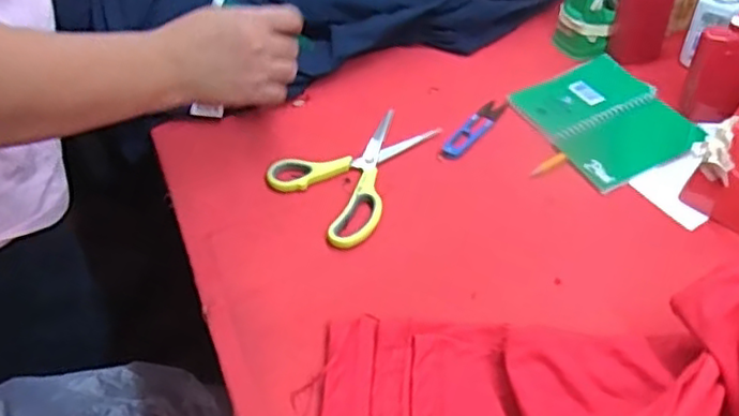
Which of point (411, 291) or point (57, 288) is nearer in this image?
point (411, 291)

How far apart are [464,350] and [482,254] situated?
0.339 feet

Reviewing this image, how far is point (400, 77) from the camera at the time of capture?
75.5 centimetres

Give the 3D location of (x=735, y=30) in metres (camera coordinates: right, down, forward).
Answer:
(0.334, -0.162, 0.632)

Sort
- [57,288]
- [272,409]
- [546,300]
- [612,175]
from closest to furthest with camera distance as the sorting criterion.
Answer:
1. [272,409]
2. [546,300]
3. [612,175]
4. [57,288]

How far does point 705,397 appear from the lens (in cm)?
43.3

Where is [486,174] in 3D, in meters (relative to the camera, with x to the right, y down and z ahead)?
(0.111, -0.032, 0.657)

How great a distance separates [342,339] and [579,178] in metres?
0.274

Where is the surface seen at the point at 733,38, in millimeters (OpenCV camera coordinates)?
(334, -156, 636)

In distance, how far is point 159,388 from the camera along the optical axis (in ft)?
2.359

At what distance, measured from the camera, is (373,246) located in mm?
596

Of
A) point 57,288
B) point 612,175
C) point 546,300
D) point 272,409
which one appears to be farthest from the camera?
point 57,288

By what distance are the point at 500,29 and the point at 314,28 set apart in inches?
8.57

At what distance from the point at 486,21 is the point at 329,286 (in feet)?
1.314

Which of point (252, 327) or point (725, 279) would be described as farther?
point (252, 327)

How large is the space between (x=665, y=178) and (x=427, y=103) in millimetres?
244

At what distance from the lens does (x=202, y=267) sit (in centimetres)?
59.3

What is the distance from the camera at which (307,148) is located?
68.9 cm

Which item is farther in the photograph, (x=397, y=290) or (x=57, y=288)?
(x=57, y=288)

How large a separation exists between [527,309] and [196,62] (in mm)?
338

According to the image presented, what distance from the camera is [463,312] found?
0.547m

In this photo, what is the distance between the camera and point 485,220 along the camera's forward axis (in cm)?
61.5

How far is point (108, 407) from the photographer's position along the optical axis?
663 millimetres
